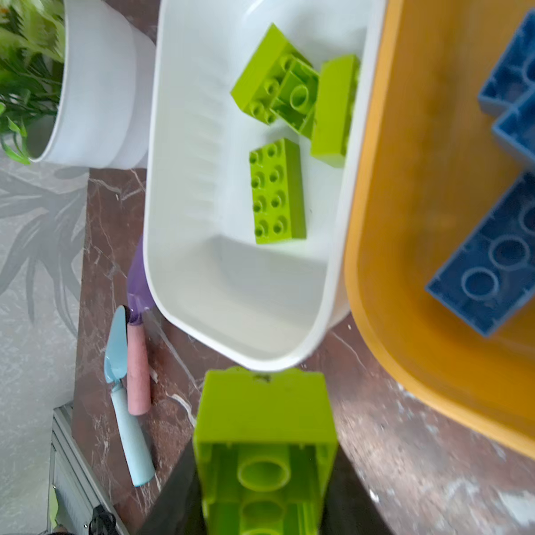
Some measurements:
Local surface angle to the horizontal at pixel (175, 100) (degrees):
84°
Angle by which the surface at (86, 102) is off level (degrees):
86°
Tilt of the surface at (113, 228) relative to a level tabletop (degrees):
0°
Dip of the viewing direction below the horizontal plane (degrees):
52°
